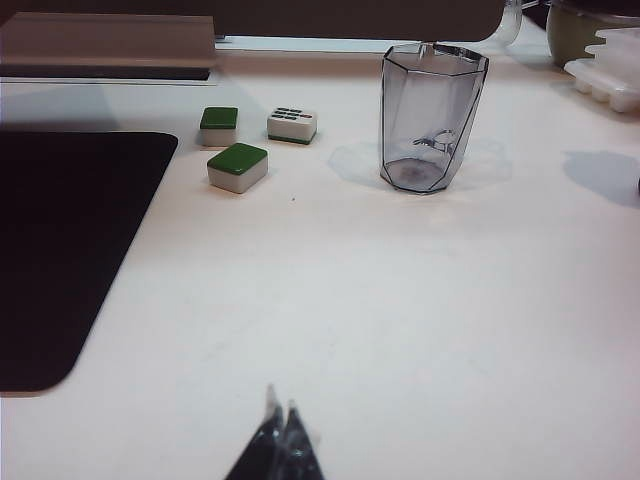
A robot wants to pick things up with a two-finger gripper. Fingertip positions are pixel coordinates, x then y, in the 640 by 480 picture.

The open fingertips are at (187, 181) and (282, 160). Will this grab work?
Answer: Yes

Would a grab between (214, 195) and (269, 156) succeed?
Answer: Yes

